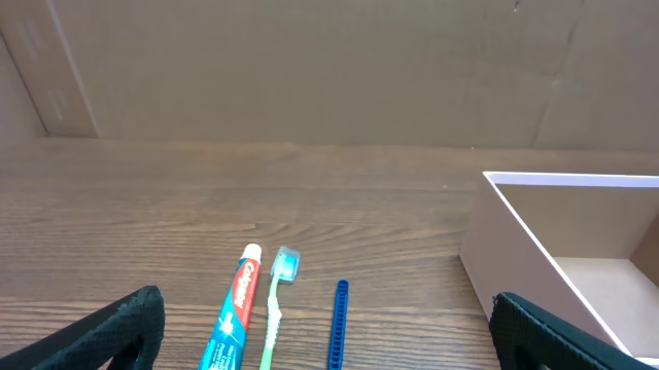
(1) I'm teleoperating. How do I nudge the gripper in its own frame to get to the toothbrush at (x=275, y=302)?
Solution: Left: 4.8 centimetres; down: 15.0 centimetres; forward: 14.9 centimetres
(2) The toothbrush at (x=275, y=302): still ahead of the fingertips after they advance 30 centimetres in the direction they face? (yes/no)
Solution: No
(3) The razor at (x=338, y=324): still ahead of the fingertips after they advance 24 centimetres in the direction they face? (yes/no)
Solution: No
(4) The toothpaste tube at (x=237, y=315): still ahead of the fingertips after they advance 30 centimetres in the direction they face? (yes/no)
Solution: No
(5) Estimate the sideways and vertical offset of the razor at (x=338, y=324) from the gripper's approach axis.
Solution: Right: 0.7 centimetres; down: 15.5 centimetres
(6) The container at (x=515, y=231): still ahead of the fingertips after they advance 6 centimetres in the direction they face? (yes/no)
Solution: Yes
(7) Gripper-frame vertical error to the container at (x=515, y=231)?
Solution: Down: 7.3 centimetres
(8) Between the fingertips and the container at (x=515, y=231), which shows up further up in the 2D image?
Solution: The container at (x=515, y=231)
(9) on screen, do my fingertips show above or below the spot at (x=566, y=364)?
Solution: Above
